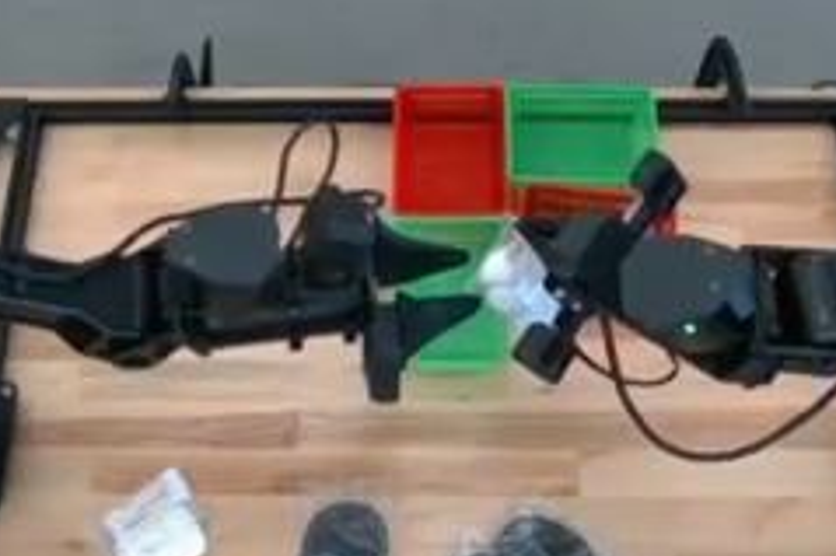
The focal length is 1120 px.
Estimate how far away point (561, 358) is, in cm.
80.0
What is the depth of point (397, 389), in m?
0.775
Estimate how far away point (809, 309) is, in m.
0.706
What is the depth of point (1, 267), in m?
0.731
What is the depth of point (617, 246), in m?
0.744
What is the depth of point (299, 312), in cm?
80.0
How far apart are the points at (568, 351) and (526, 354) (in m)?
0.038
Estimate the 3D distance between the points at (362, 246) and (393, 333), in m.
0.064
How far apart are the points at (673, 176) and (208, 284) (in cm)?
33.6
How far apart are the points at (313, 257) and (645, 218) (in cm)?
24.2
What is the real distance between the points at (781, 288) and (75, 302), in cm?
47.1
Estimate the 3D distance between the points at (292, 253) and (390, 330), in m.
0.106
